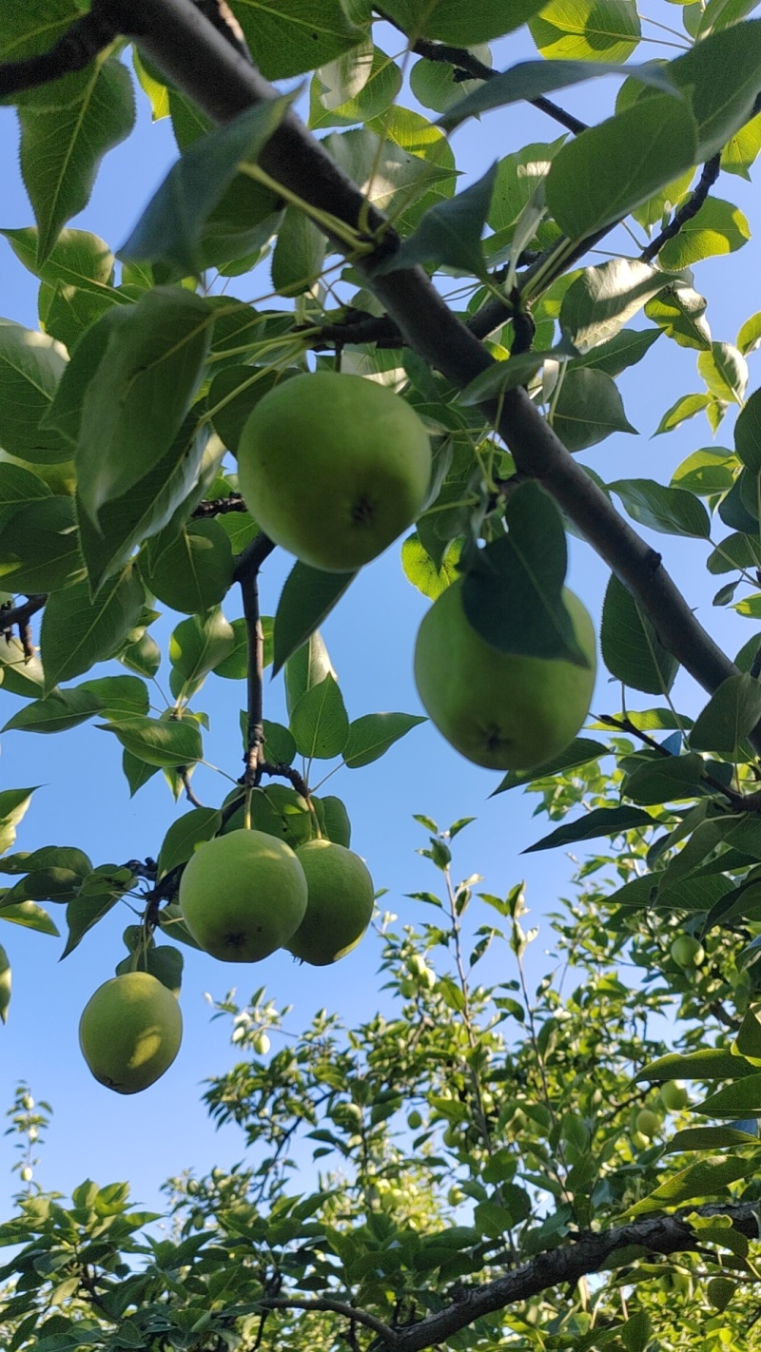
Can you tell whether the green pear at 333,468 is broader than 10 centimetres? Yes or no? no
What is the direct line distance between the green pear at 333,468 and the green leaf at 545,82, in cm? 13 centimetres
